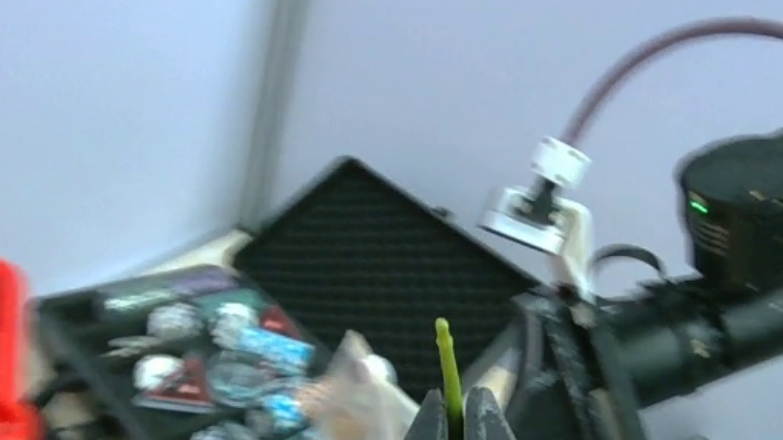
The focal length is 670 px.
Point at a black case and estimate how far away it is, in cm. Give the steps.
Location: (369, 249)
Edge pixels: (336, 343), (428, 208)
Size in pixels = √((428 - 336)² + (343 - 208)²) = 163 px
Real size ≈ 19.4 cm
Depth = focal length × real size / size in pixels = 670 × 19.4 / 163 = 79.7 cm
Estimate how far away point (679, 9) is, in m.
0.696
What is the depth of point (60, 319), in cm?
62.8
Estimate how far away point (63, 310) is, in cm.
63.9
